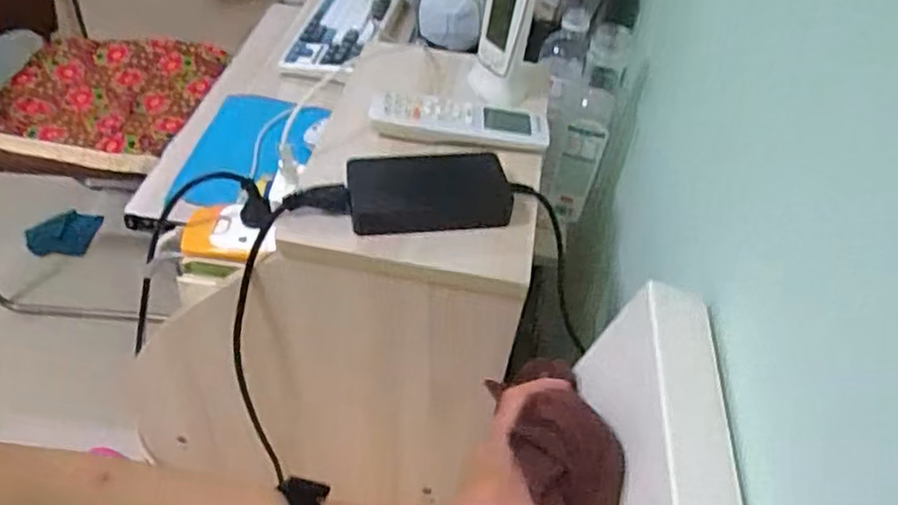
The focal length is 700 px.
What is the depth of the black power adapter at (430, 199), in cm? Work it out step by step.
Edge pixels: (347, 200), (513, 189)
Real size ≈ 13.3 cm
Size in the image = √((513 - 347)² + (200 - 189)²) = 166 px
Distance from the camera = focal length × real size / size in the image = 700 × 13.3 / 166 = 56.1 cm
